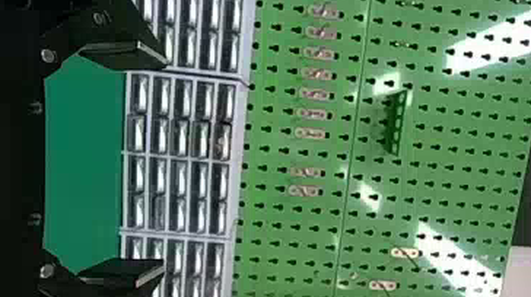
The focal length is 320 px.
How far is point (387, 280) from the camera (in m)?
0.876
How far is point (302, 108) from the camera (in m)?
0.794
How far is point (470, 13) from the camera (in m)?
0.797
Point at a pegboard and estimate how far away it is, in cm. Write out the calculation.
Pixel: (398, 70)
Endpoints: (247, 141), (525, 163)
Apparent span = sqrt((525 - 247)**2 + (163 - 141)**2) = 279 px
Actual span ~ 75.5 cm
Depth = focal length * actual span / apparent span = 320 * 75.5 / 279 = 86.6 cm
